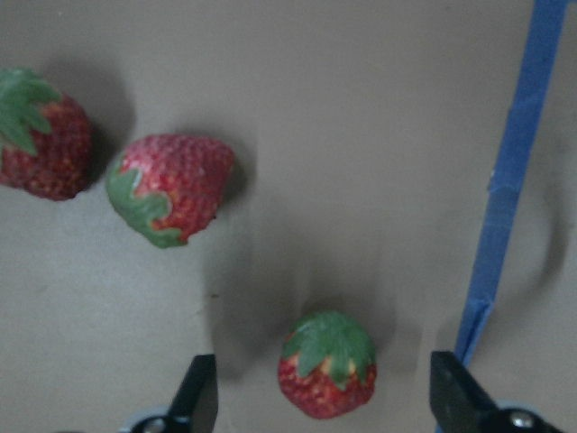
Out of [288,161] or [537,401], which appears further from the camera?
[537,401]

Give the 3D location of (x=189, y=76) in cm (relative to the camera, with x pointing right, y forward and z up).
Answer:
(-3.1, 12.8, 4.3)

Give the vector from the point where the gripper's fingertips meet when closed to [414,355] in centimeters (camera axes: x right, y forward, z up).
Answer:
(3.3, -1.0, 0.8)

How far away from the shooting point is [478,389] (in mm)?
121

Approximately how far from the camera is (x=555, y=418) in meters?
0.157

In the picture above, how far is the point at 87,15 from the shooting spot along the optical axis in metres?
0.124

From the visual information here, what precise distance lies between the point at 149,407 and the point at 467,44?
6.45 inches

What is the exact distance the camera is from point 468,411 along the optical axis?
117mm

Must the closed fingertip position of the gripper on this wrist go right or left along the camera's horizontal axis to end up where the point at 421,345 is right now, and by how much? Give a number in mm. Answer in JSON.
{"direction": "right", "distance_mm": 35}

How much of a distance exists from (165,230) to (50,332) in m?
0.072

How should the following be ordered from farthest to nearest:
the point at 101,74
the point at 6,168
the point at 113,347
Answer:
the point at 113,347 → the point at 101,74 → the point at 6,168

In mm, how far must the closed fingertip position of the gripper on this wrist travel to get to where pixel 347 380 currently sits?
40

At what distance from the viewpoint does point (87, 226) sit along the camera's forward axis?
13.8 centimetres

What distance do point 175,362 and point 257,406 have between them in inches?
1.36

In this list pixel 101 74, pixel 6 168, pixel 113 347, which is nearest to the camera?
pixel 6 168

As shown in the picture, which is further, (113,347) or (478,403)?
(113,347)

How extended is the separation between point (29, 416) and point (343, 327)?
122 millimetres

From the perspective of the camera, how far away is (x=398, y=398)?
15.4cm

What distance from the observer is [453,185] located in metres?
0.136

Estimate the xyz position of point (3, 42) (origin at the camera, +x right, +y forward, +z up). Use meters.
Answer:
(-0.087, 0.125, 0.053)

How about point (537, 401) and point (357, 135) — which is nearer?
point (357, 135)

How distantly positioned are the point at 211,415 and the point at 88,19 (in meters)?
0.130

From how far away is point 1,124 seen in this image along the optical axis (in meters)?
0.104

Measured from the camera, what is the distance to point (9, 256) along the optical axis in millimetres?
140

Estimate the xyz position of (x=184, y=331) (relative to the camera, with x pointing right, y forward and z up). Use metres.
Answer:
(-0.037, 0.147, -0.040)

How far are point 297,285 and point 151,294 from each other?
0.165 ft
